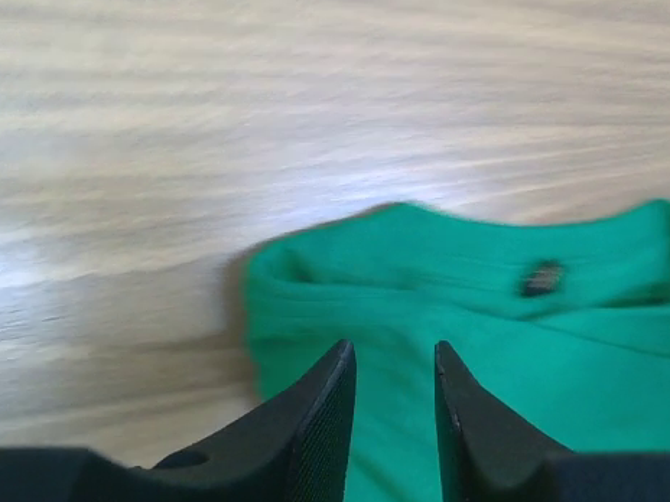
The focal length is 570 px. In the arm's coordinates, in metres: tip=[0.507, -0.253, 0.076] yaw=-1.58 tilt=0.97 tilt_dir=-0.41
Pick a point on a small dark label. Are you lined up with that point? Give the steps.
Small dark label: pixel (545, 279)
Spot straight below the gripper: (332, 338)
Gap right in the image ≈ 0.091 m
Gap up in the image ≈ 0.020 m
Image right, in the arm's axes = (cos(yaw), sin(yaw)) = (cos(-1.58), sin(-1.58)) = (-0.009, -1.000)
Image up, in the arm's axes = (-sin(yaw), cos(yaw)) = (1.000, -0.009)
Move = gap right × image right + gap up × image up = 0.091 × (-0.009, -1.000) + 0.020 × (1.000, -0.009) = (0.019, -0.091) m
Goal = tip + move = (0.507, -0.253) + (0.019, -0.091) = (0.526, -0.344) m
Distance to move = √(0.019² + (-0.091)²) = 0.093 m
Lined up (within 0.02 m)? 0.093 ≥ 0.02, so no
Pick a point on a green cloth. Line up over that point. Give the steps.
Green cloth: pixel (628, 358)
Spot straight below the gripper: (332, 338)
Gap right in the image ≈ 0.140 m
Gap up in the image ≈ -0.017 m
Image right, in the arm's axes = (cos(yaw), sin(yaw)) = (cos(-1.58), sin(-1.58)) = (-0.009, -1.000)
Image up, in the arm's axes = (-sin(yaw), cos(yaw)) = (1.000, -0.009)
Move = gap right × image right + gap up × image up = 0.140 × (-0.009, -1.000) + (-0.017) × (1.000, -0.009) = (-0.018, -0.140) m
Goal = tip + move = (0.507, -0.253) + (-0.018, -0.140) = (0.489, -0.393) m
Distance to move = √((-0.018)² + (-0.140)²) = 0.141 m
Already lined up (within 0.02 m)? 0.141 ≥ 0.02, so no
